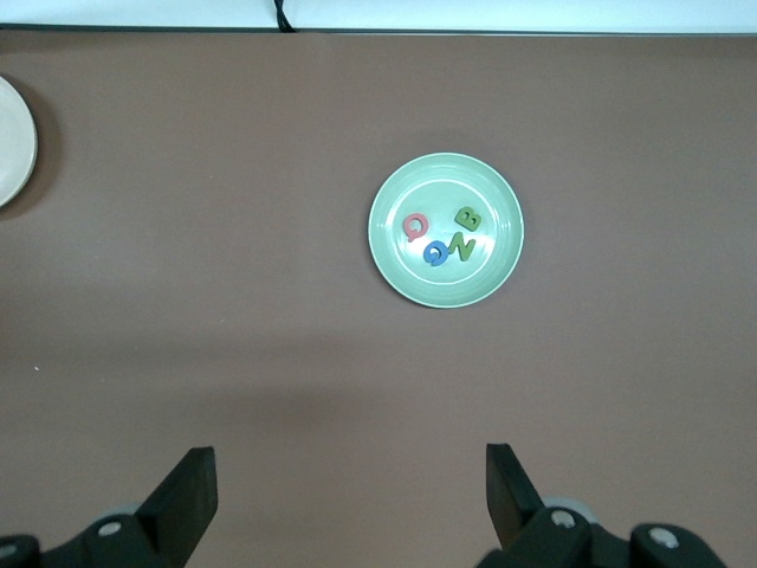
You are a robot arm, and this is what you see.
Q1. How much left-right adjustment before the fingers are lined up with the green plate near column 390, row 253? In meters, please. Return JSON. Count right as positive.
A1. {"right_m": 0.027}

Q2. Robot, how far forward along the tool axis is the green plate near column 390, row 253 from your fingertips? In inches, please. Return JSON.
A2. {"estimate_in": 17.1}

